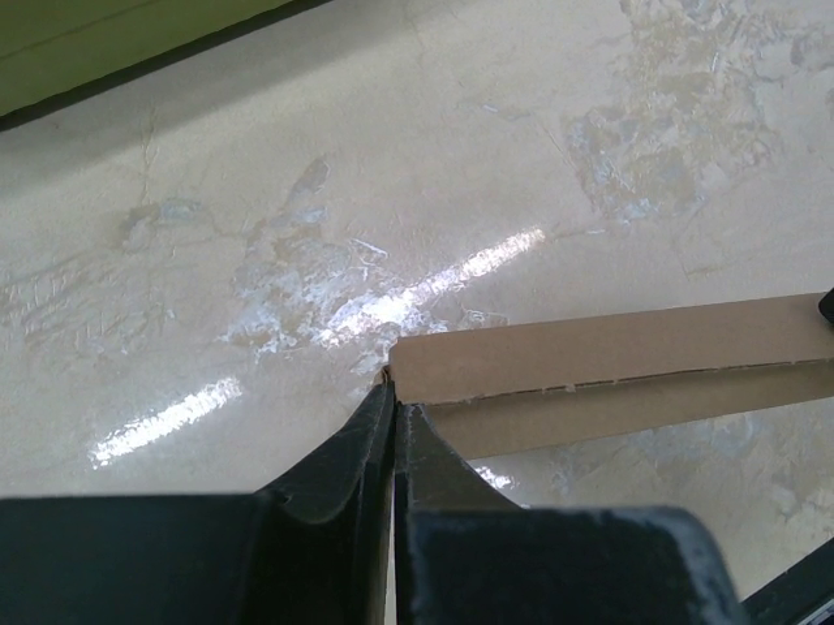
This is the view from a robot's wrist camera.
Question: Which direction, left or right, aligns the end effector with the cardboard seen at x=557, y=383?
Answer: With the gripper as reference, the cardboard seen at x=557, y=383 sits to the right.

